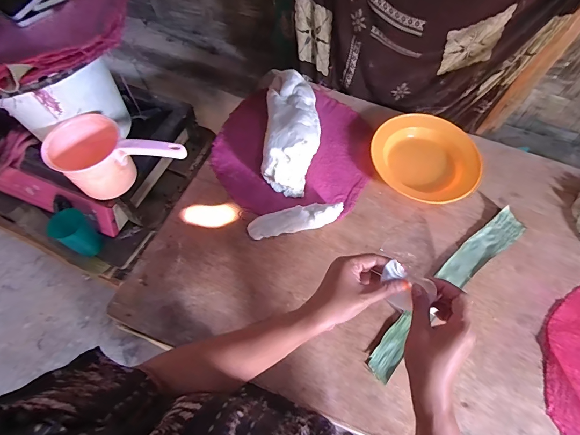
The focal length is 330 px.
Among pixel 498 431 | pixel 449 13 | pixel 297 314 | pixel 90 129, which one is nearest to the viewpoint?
pixel 297 314

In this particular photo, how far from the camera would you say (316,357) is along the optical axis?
53.1 centimetres

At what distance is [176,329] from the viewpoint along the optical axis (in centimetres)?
53.5

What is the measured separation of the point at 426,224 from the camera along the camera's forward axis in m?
0.648

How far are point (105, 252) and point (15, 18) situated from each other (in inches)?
19.95

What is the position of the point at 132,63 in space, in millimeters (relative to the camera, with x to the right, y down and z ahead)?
(-516, -504, 1089)

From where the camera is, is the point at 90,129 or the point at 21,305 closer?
the point at 90,129

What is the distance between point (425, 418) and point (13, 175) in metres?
0.940

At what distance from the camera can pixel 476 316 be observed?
1.906 feet

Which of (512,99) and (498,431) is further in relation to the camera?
(512,99)

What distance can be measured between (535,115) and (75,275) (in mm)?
1843

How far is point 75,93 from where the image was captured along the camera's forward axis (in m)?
0.639

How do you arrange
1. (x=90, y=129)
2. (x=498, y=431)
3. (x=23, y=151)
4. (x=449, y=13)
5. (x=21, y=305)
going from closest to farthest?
1. (x=498, y=431)
2. (x=449, y=13)
3. (x=90, y=129)
4. (x=23, y=151)
5. (x=21, y=305)

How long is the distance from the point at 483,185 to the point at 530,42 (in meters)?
0.266

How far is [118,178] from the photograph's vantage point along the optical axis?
2.227ft

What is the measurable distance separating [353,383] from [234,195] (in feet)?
1.301

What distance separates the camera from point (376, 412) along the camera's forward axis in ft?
1.644

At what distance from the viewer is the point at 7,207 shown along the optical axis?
92.8cm

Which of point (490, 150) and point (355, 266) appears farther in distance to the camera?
point (490, 150)

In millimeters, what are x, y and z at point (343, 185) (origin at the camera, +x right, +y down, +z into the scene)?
(110, -67, 683)

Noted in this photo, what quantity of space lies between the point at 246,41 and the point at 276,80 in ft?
1.147

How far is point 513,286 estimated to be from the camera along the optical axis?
60.6cm

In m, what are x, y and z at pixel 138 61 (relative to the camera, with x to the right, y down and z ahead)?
(-0.501, -0.515, 1.098)
